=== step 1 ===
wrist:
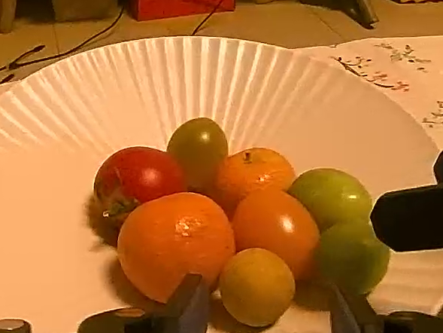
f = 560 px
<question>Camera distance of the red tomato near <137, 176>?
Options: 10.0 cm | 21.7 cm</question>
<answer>21.7 cm</answer>
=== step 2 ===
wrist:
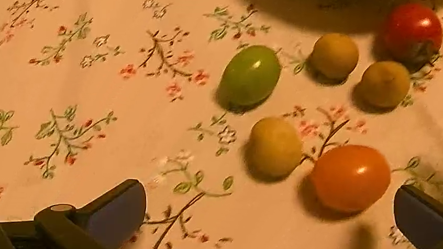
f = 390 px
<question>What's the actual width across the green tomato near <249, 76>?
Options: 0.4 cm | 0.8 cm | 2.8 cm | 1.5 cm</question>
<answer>2.8 cm</answer>
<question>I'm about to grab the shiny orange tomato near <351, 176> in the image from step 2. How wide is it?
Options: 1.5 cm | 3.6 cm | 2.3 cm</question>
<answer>3.6 cm</answer>
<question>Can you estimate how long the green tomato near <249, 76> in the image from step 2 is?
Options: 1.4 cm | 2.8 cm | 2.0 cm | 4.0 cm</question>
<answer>4.0 cm</answer>
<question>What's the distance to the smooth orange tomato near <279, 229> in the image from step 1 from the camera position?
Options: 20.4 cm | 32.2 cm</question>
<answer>20.4 cm</answer>
